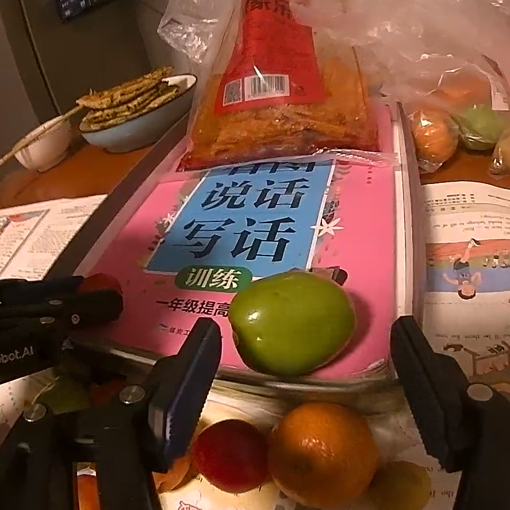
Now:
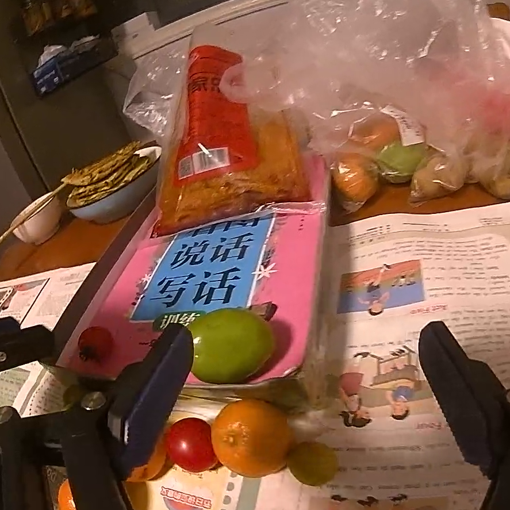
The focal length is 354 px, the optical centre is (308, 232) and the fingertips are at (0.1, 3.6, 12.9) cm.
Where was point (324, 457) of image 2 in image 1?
[422, 484]
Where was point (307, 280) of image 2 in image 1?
[384, 245]
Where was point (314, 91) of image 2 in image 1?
[403, 28]
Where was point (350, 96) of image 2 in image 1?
[434, 45]
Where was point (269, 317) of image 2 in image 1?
[337, 286]
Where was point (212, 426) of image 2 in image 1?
[273, 437]
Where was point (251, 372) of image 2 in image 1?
[323, 362]
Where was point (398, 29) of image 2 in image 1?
out of view
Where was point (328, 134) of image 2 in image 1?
[409, 79]
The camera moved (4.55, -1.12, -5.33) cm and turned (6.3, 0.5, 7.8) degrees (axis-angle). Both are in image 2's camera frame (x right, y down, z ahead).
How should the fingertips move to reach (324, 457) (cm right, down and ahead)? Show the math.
In image 1: (422, 484)
Lens distortion: too large to triangulate
Depth: about 14.3 cm
Right of the camera: about 0.7 cm
Down from the camera: about 10.7 cm
From the fingertips = (right, down, depth) - fingertips = (0.7, 10.7, 14.3) - (0.1, 3.6, 12.9) = (0.6, 7.1, 1.4) cm
Would closing now pinch that exact spot? no
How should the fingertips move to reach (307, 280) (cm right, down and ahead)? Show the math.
In image 1: (384, 245)
Lens distortion: small
With the camera's turn undone = (384, 245) rotated by (-6.3, -0.5, -7.8) degrees = (385, 274)
Shift in x = 385 - 307 = 78 px
Pixels from centre = 385 - 308 = 77 px
Depth = (focal length * move right - pixels from centre * move ahead) / shift = (354 * 4.55 - 77 * (-5.33)) / 78 = (1610.7 - (-410.41)) / 78 = 2021.11 / 78 = 25.9 cm
Right of the camera = (x - centre x) * depth / focal length = (307 - 308) * 25.9 / 354 = -0.1 cm
Down from the camera = (y - centre y) * depth / focal length = (280 - 232) * 25.9 / 354 = 3.5 cm
From the fingertips = (right, down, depth) - fingertips = (-0.1, 3.5, 25.9) - (0.1, 3.6, 12.9) = (-0.2, -0.1, 13.0) cm
Would closing now pinch that exact spot? no
